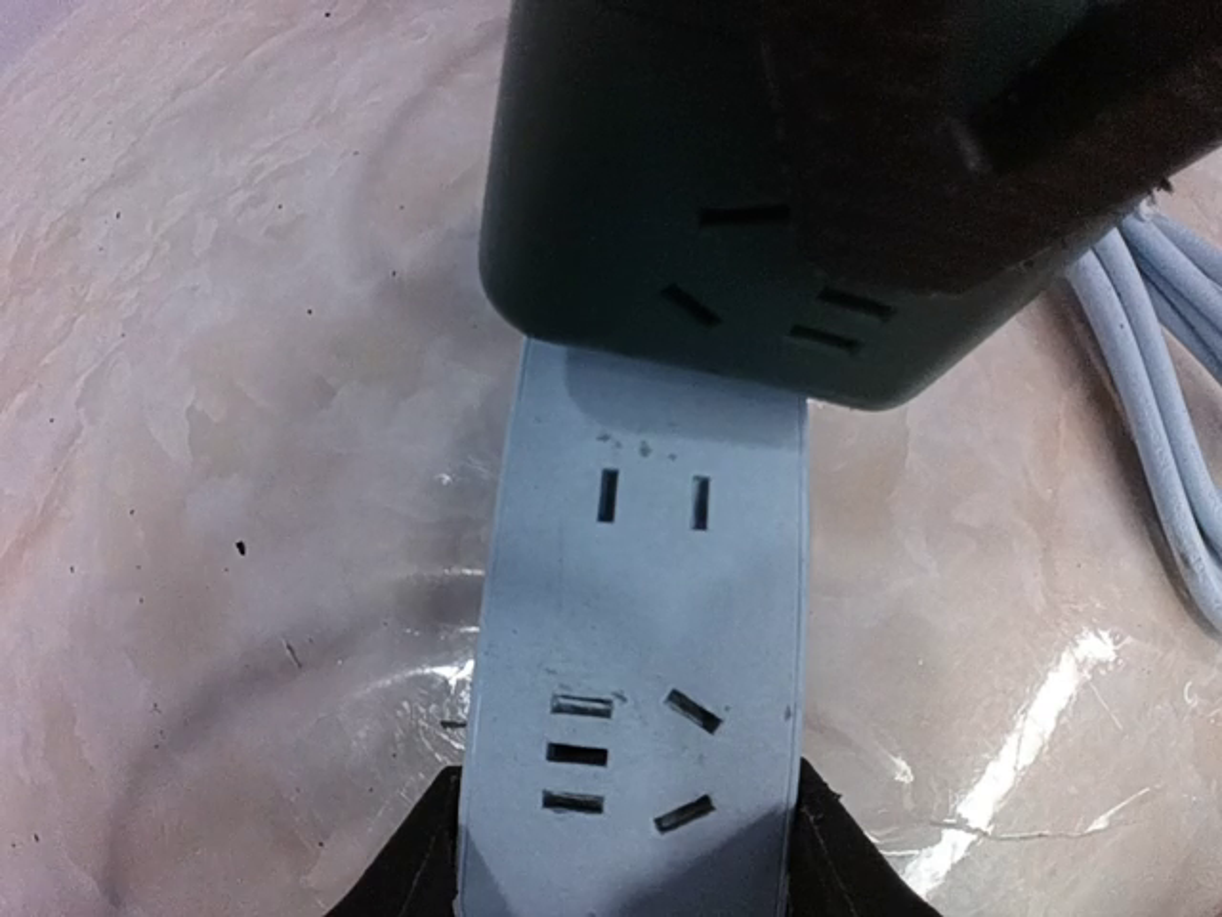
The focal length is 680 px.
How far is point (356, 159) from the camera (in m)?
0.159
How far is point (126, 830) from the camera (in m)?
0.100
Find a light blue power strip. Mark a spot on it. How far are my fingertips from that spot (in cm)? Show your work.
Where the fingertips would meet: pixel (620, 793), depth ~ 9.4 cm
Light blue power strip: pixel (634, 744), depth ~ 8.1 cm
Ahead = object depth - fingertip depth = 8.1 - 9.4 = -1.3 cm
Right of the fingertips ~ 0.2 cm
Down from the fingertips ~ -1.5 cm
Straight-line distance = sqrt(ahead**2 + right**2 + down**2) = sqrt((-1.3)**2 + 0.2**2 + (-1.5)**2) = 2.0 cm
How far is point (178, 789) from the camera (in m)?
0.104
